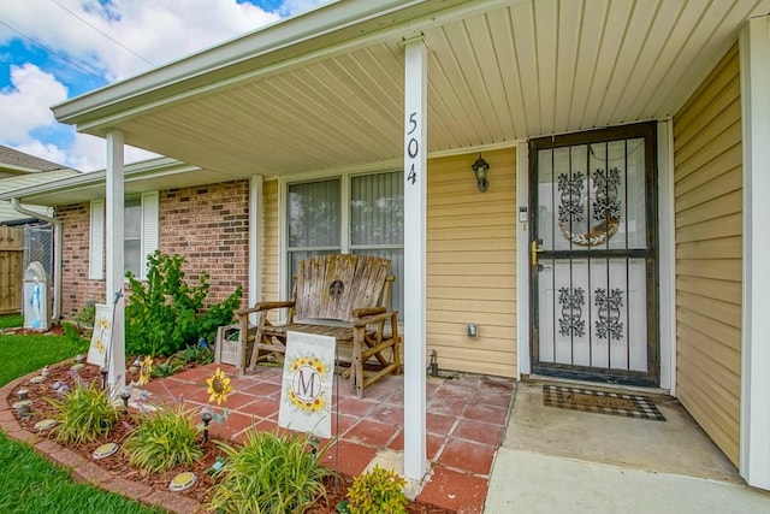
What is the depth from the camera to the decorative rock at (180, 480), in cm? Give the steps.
Opposite edges: (168, 489), (195, 474)
True size across the line of sight ≈ 13.8 cm
Apparent size = sqrt((195 - 168)^2 + (489 - 474)^2) = 31 px
Focal length ≈ 360 px
Depth = focal length * true size / apparent size = 360 * 13.8 / 31 = 160.3 cm
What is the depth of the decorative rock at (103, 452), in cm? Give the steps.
Opposite edges: (92, 454), (118, 447)
True size across the line of sight ≈ 14.8 cm
Apparent size = sqrt((118 - 92)^2 + (454 - 447)^2) = 27 px
Depth = focal length * true size / apparent size = 360 * 14.8 / 27 = 197.3 cm
